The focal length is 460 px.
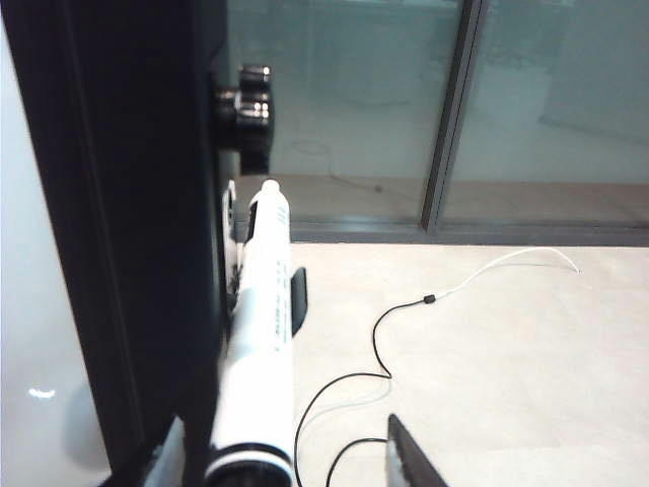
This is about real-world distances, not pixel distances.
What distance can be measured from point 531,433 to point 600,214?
1184mm

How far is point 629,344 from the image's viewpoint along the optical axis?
150.9 centimetres

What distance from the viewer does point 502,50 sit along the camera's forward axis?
1.572m

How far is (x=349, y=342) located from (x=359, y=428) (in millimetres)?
312

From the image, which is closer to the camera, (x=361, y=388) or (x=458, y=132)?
(x=361, y=388)

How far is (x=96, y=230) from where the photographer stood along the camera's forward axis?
0.094m

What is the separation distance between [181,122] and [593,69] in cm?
191.6

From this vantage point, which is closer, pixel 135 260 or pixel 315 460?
pixel 135 260

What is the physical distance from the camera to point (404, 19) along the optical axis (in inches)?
59.33

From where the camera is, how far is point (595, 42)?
158.4 cm

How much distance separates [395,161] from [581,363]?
92.5 centimetres

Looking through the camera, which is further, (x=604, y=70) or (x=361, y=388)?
(x=604, y=70)

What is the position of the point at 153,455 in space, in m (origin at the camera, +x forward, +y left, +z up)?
(0.084, 0.032, -0.038)

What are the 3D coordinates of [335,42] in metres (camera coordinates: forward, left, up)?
(1.525, -0.016, 0.659)

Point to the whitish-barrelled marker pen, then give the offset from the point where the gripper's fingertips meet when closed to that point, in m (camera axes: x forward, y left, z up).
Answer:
(261, 336), offset (0.013, 0.007, 0.015)

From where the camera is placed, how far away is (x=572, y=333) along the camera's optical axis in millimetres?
1536

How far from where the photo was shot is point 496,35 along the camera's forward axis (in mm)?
1544

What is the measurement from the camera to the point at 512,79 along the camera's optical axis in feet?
5.346
